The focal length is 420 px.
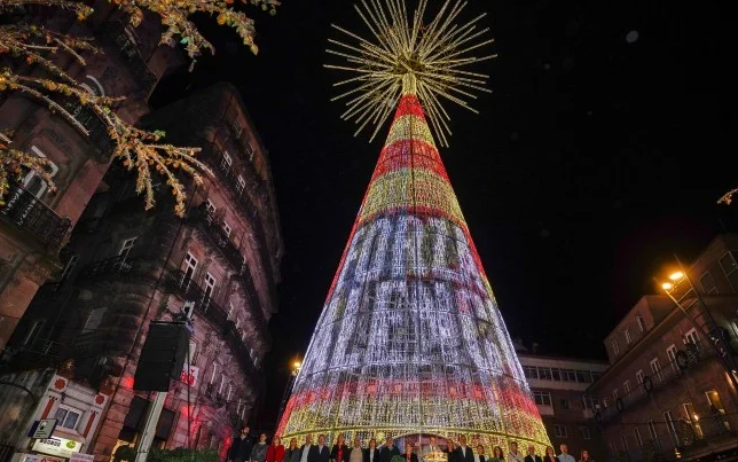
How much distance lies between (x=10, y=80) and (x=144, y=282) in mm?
15138

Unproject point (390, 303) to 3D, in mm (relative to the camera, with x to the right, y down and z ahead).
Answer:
(598, 1976, 11323)

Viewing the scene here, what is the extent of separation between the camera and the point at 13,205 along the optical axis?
1457 centimetres

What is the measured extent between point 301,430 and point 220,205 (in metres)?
18.8

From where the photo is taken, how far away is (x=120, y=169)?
2431cm

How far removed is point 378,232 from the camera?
1289 cm

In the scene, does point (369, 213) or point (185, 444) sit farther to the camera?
point (185, 444)

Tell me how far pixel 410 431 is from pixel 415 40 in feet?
47.3

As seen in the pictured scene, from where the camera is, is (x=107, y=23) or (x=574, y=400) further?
(x=574, y=400)

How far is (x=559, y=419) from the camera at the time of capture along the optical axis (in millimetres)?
34657

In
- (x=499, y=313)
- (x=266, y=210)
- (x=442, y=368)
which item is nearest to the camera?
(x=442, y=368)

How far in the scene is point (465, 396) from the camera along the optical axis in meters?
9.60

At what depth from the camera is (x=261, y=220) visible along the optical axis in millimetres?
31953

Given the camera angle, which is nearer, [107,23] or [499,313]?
[499,313]

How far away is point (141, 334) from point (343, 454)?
12.6 m

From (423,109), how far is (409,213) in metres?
7.43

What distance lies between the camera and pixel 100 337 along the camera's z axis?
1851 centimetres

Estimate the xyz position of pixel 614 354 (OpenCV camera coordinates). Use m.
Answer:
(20.91, 10.52, 34.13)

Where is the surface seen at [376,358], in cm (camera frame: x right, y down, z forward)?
(20, 317, 1031)

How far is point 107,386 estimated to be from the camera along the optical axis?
16763 millimetres

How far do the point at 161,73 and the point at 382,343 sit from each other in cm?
1897

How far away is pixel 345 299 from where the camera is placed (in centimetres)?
1177

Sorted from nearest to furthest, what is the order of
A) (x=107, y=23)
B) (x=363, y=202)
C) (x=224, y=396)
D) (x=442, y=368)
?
(x=442, y=368)
(x=363, y=202)
(x=107, y=23)
(x=224, y=396)
